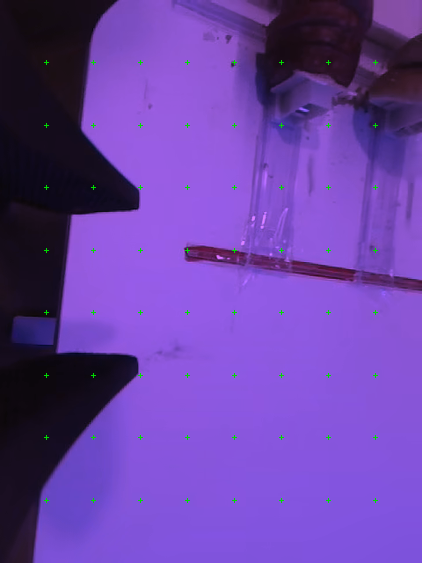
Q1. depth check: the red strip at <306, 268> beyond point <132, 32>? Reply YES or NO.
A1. YES.

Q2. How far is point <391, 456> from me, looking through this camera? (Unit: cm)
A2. 39.5

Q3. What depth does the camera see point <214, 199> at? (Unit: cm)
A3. 30.8

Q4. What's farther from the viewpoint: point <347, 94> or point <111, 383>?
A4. point <347, 94>

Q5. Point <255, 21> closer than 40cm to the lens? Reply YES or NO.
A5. YES.

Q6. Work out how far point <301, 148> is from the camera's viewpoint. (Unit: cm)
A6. 33.9

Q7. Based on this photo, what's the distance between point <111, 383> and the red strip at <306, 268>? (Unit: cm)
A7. 26.7

